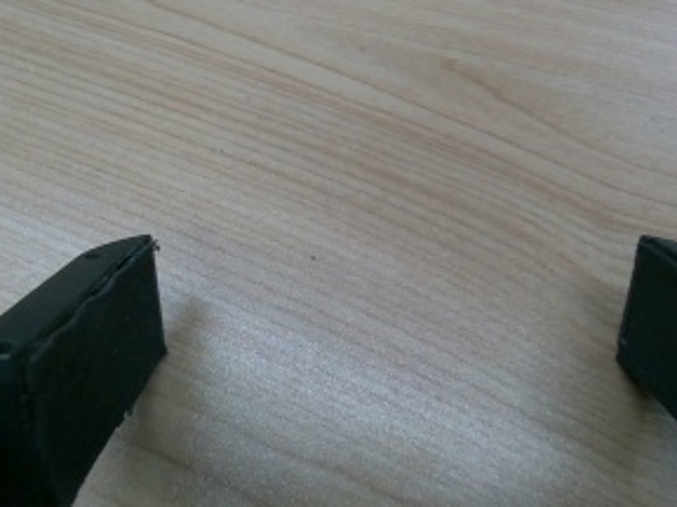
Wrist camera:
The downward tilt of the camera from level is 66°.
